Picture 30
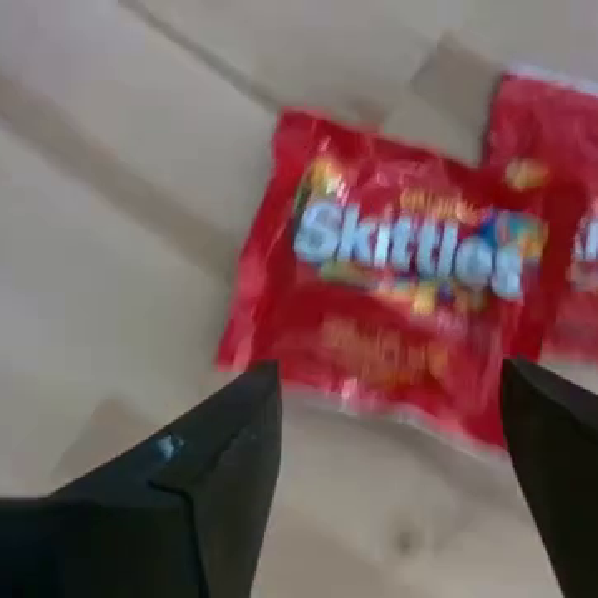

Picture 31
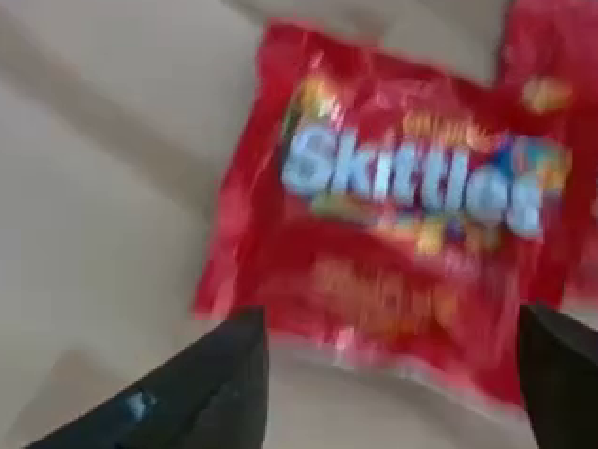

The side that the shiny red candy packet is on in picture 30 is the right.
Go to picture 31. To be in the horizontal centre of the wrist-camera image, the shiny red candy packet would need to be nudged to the left.
